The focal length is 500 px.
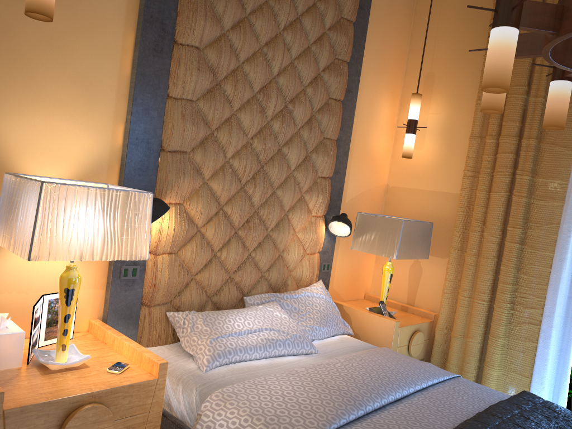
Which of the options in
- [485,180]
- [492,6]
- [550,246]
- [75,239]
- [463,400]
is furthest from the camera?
[492,6]

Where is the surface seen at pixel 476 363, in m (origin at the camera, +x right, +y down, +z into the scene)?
(1.41, 1.03, 3.68)

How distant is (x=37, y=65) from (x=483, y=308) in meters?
3.23

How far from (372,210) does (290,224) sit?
3.77 ft

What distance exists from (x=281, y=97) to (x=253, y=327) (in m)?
1.50

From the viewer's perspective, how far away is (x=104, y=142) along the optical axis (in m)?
2.55

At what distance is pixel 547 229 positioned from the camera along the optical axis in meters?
3.44

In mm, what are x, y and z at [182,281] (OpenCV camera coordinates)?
(-608, 336, 2923)

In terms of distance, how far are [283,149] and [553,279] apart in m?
2.05

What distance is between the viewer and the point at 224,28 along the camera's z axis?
9.50 feet

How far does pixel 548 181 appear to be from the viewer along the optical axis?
135 inches

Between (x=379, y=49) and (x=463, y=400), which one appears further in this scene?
(x=379, y=49)

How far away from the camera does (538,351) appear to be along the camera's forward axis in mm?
3432

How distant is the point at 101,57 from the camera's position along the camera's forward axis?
2.47m

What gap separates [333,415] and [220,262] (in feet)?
4.25

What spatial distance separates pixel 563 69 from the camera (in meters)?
2.10

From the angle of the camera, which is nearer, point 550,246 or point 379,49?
point 550,246

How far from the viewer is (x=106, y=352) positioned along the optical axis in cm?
238

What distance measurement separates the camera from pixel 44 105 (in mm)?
2316

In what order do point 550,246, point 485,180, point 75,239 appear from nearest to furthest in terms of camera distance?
1. point 75,239
2. point 550,246
3. point 485,180

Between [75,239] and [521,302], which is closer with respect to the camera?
[75,239]

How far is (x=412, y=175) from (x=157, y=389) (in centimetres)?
297

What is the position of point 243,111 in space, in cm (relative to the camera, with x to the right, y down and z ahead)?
(-26, -70, 307)
